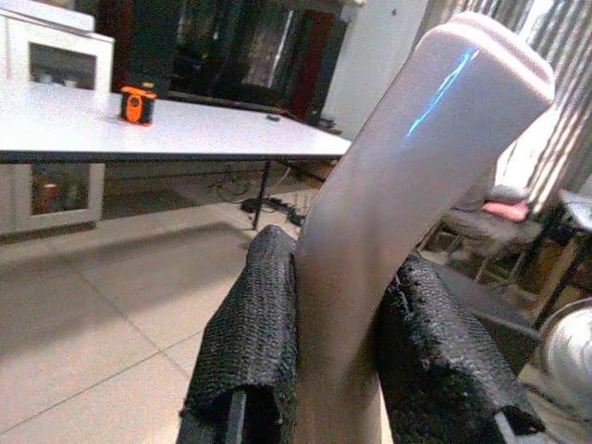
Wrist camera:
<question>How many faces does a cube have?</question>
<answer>A cube has six faces.</answer>
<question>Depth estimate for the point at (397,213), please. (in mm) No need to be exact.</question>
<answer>65 millimetres</answer>
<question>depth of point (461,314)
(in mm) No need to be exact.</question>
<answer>66 millimetres</answer>
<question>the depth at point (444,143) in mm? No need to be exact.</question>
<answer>63 millimetres</answer>
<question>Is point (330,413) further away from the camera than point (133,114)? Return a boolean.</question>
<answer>False</answer>
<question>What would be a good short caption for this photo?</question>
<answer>Gripper holding a smooth, pale handle indoors</answer>
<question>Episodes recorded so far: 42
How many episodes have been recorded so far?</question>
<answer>42 episodes</answer>
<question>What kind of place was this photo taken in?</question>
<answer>A room with a tiled floor</answer>
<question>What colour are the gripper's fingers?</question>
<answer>The gripper's fingers are black.</answer>
